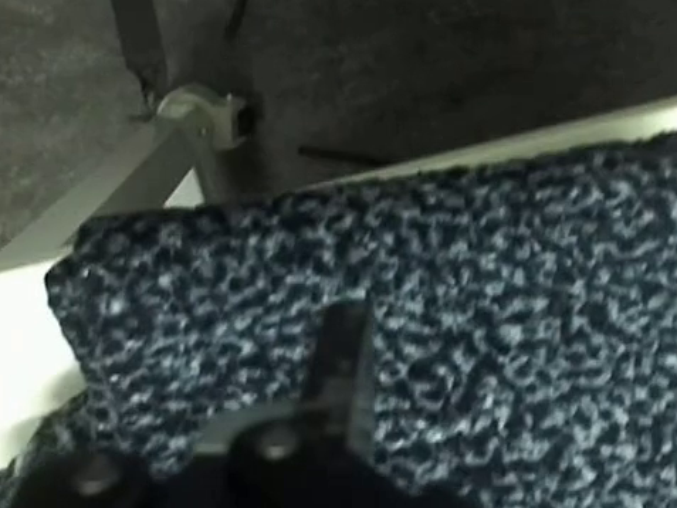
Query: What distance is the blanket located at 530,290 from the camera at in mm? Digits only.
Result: 428
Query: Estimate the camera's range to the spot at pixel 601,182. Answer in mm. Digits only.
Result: 422
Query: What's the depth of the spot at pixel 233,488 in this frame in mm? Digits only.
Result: 114
